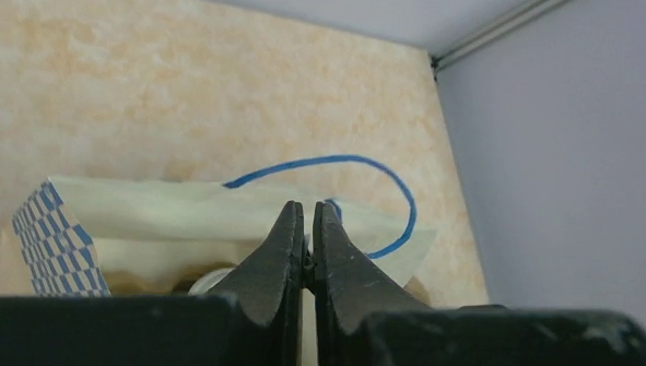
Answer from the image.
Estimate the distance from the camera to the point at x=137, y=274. ~456 millimeters.
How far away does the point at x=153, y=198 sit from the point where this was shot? ~317 millimeters.
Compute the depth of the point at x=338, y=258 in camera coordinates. ~99 millimeters.
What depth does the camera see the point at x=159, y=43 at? ~580 millimeters.
